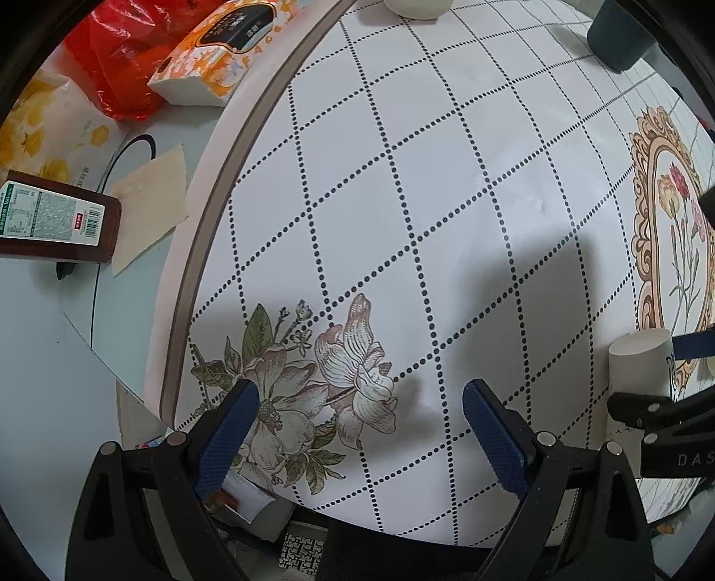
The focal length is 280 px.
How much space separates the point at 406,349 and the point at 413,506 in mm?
122

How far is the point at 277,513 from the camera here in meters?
0.485

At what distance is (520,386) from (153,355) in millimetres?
288

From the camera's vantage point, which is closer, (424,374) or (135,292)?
(424,374)

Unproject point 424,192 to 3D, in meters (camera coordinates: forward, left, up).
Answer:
(0.153, -0.039, 0.067)

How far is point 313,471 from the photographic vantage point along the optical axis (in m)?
0.166

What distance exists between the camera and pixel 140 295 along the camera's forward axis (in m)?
0.189

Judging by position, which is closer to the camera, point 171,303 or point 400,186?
point 400,186

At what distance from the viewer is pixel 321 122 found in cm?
16.1

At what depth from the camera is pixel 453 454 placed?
0.153 meters

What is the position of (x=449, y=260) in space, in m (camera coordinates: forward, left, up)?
(0.152, -0.052, 0.025)

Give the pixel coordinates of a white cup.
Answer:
[418, 6]

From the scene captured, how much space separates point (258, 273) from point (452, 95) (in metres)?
0.188

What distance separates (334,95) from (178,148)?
0.150 m

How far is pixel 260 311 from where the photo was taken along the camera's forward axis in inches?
6.68

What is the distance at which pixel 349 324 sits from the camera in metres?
0.162

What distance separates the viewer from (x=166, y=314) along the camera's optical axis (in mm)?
183

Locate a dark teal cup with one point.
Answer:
(618, 33)
